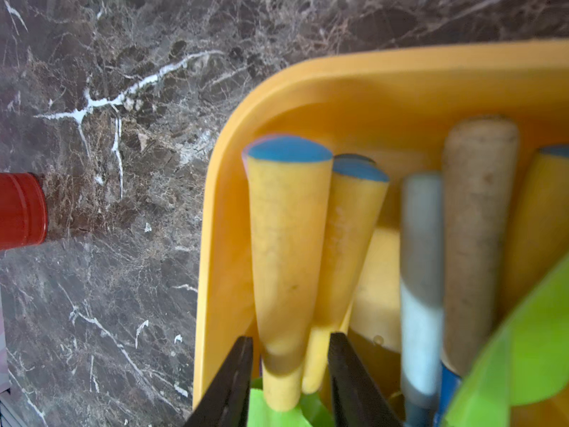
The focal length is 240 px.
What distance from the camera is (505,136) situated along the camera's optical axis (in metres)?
0.074

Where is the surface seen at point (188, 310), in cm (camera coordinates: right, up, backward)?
(-8.7, -8.2, -21.6)

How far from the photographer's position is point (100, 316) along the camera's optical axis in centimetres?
28.2

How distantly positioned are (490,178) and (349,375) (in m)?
0.073

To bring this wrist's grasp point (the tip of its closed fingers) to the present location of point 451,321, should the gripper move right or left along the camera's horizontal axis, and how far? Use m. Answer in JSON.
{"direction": "right", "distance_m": 0.062}

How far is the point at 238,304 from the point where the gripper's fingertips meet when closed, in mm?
44

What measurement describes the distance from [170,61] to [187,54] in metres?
0.019

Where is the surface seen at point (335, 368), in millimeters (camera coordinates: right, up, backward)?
(18, -50, -82)

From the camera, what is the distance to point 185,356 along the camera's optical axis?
0.225 metres

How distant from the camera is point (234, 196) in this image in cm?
11.1

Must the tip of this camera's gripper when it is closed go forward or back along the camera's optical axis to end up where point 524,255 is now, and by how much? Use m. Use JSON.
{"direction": "back", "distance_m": 0.017}

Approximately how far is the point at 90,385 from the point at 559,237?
0.459m

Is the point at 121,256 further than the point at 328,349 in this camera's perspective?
Yes

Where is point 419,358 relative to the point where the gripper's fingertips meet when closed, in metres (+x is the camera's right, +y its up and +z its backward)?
(0.058, -0.008, -0.008)

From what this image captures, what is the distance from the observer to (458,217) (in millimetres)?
84

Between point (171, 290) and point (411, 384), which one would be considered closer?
point (411, 384)

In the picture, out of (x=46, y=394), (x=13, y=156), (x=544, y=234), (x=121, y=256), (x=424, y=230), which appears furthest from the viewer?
(x=46, y=394)

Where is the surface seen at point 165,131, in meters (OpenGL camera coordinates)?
(-0.102, 0.065, -0.204)

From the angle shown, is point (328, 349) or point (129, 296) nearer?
point (328, 349)

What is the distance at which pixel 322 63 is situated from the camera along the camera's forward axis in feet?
0.258

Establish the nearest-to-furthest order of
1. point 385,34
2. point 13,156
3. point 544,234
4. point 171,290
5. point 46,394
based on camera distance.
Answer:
point 544,234 < point 385,34 < point 171,290 < point 13,156 < point 46,394

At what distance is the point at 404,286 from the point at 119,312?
0.292 meters

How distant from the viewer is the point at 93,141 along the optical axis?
24.9cm

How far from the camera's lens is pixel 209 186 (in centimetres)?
10.4

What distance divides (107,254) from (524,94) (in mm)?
334

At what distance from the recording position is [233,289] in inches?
4.92

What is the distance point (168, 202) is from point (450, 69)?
0.690 feet
